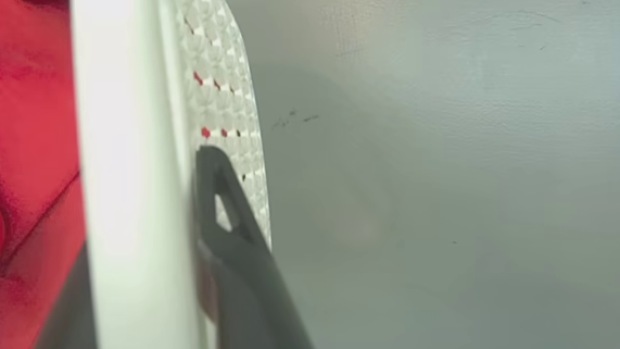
<question>Quick check: how far is the spot at (507,35) from the spot at (459,146)? Use m. Roughly is fine. Return JSON.</question>
<answer>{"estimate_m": 0.08}</answer>
<question>Estimate the distance between the camera and the spot at (464,129). Use m. Roughly is fine. Return JSON.</question>
<answer>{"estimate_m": 0.38}</answer>
<question>Find the distance between the spot at (343,14) and the camera. Use m. Roughly is fine. Return JSON.</question>
<answer>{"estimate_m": 0.37}</answer>
<question>Distance from the spot at (455,319) to the spot at (445,104)? Use m. Roughly is fine. Return JSON.</question>
<answer>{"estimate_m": 0.14}</answer>
<question>Say the depth of the spot at (445,104). Use m. Roughly is fine. Return JSON.</question>
<answer>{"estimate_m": 0.38}</answer>
